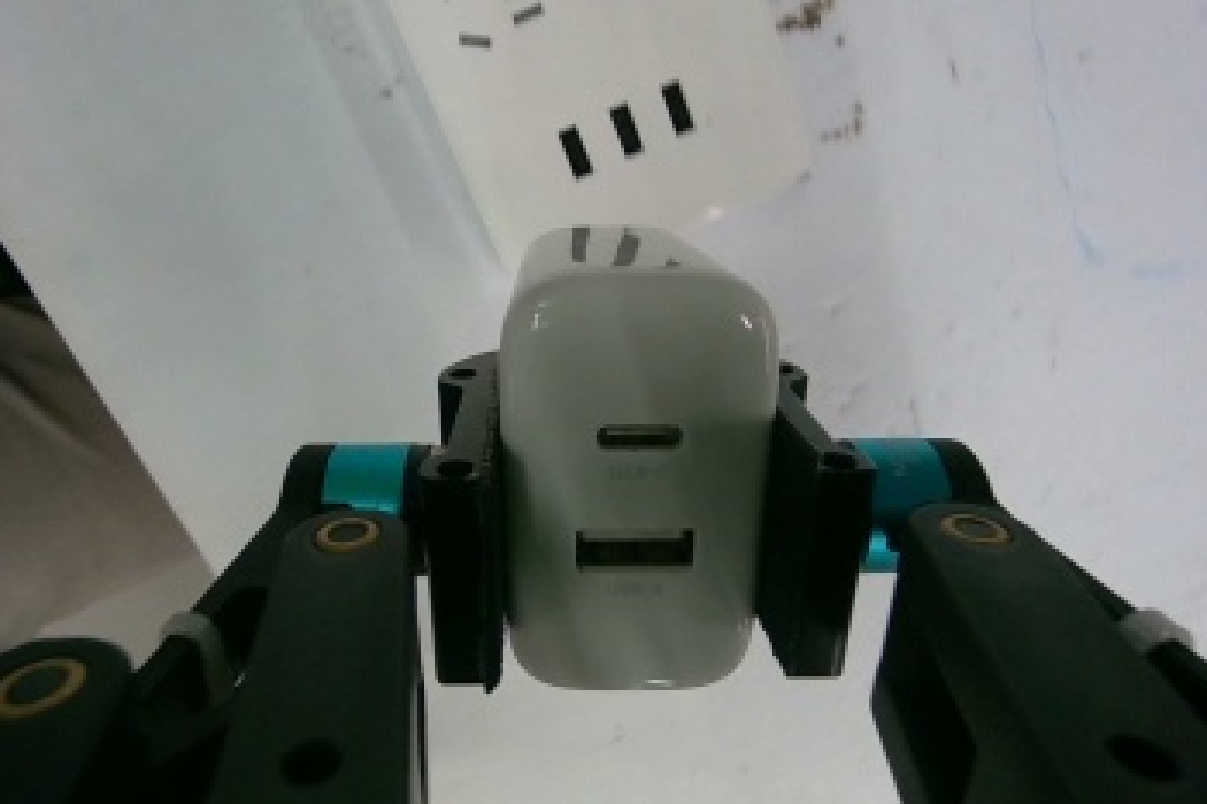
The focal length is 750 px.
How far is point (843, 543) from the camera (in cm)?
8.5
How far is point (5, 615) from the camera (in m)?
0.39
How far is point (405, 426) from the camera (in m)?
0.24
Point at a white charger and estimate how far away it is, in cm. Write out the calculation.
Position in the image: (636, 502)
Edges: (505, 458), (767, 458)
Span in the image = 767 − 505 = 262 px
True span ≈ 3.2 cm
Distance from the camera = focal length × true span / span in the image = 750 × 3.2 / 262 = 9.2 cm
